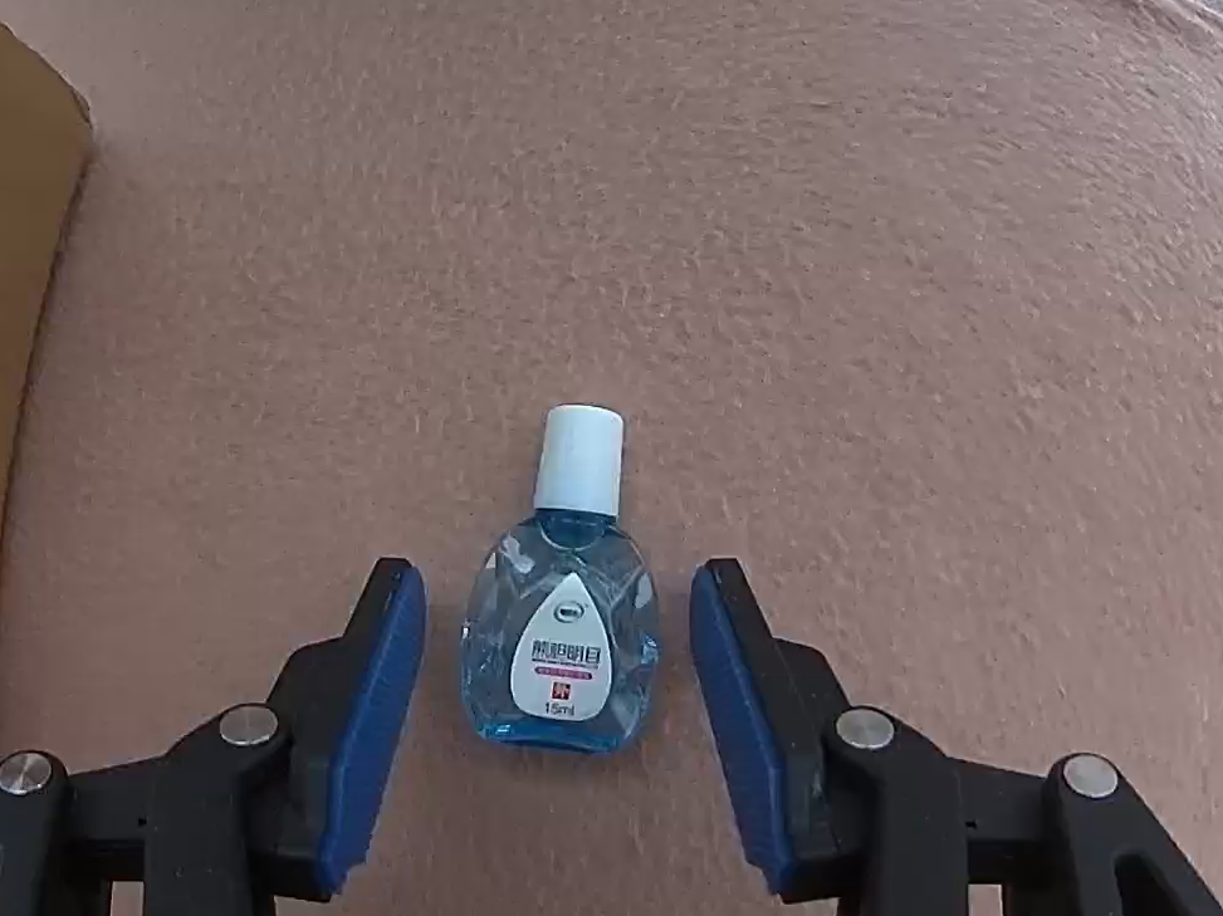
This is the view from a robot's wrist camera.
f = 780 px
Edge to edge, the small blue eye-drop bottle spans 26 millimeters.
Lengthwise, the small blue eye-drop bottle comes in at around 54 millimeters.
